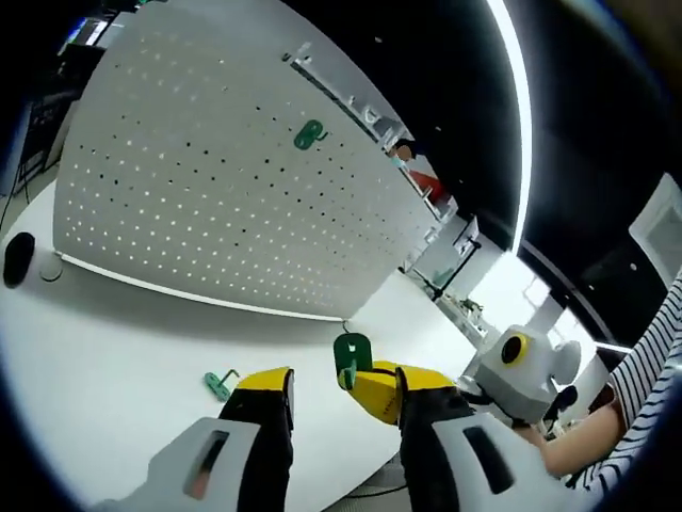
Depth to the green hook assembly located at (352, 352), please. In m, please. About 0.137 m
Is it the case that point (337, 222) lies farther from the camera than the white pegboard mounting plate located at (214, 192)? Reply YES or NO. YES
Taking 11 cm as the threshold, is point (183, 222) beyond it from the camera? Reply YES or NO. YES
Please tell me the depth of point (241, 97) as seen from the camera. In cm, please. About 18.7 cm
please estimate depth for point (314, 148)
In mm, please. About 278 mm
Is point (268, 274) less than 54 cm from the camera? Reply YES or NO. YES
